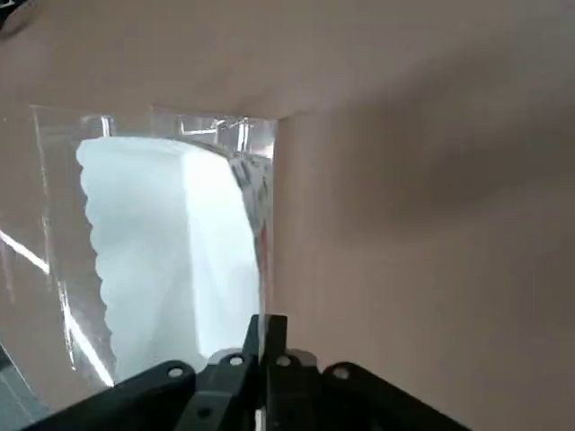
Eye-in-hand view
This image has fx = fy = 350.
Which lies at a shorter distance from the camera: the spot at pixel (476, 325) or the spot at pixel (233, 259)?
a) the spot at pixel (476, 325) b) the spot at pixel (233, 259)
b)
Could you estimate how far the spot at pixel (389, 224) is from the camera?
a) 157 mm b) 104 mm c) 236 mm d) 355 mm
d)
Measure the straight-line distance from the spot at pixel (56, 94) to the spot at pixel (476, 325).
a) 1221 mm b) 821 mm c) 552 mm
c)
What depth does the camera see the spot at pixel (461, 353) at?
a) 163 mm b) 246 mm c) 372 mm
c)
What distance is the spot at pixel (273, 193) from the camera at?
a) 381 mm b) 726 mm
a)
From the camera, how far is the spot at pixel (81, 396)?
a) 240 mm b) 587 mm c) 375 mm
b)
